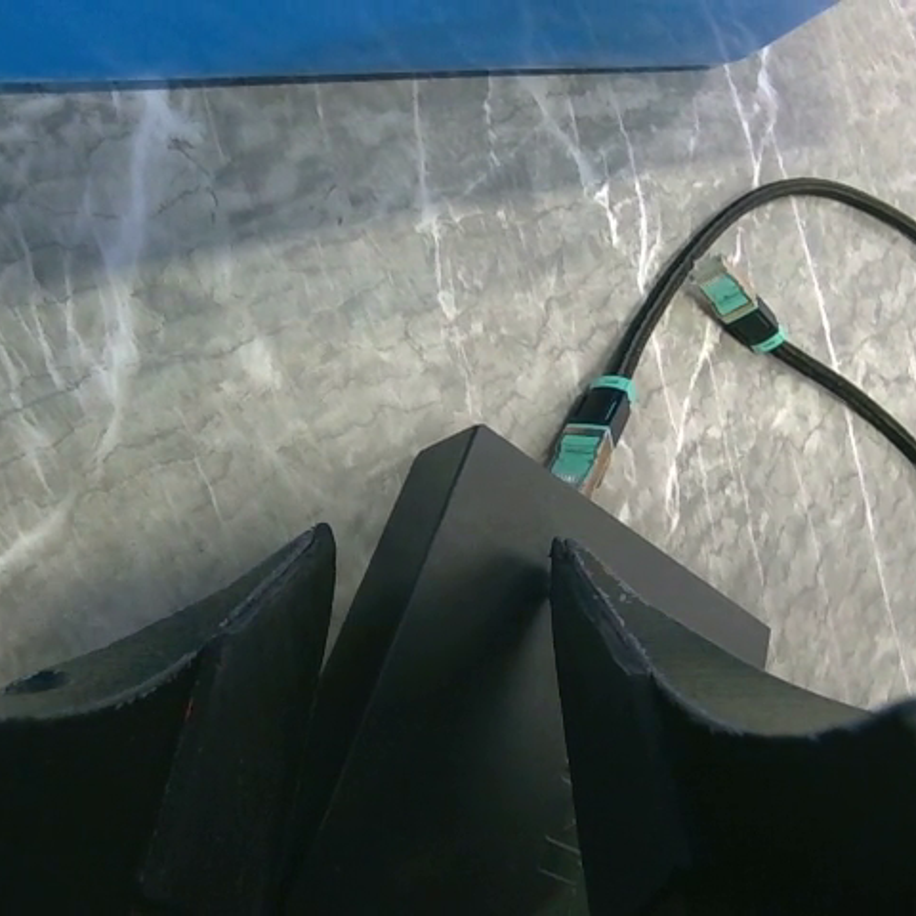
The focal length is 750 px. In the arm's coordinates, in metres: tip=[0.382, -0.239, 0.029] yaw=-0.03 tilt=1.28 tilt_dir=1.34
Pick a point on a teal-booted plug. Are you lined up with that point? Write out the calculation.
Teal-booted plug: at (741, 313)
Going straight down, the gripper lands at: (439, 551)
Gap right in the image ≈ 0.120 m
Gap up in the image ≈ 0.100 m
Image right, in the arm's axes = (cos(yaw), sin(yaw)) = (cos(-0.03), sin(-0.03)) = (1.000, -0.030)
Image up, in the arm's axes = (-sin(yaw), cos(yaw)) = (0.030, 1.000)
Move = gap right × image right + gap up × image up = 0.120 × (1.000, -0.030) + 0.100 × (0.030, 1.000) = (0.123, 0.096) m
Goal = tip + move = (0.382, -0.239) + (0.123, 0.096) = (0.505, -0.143) m
Length of the move = √(0.123² + 0.096²) = 0.156 m
Lined up (within 0.02 m)? 0.156 ≥ 0.02, so no
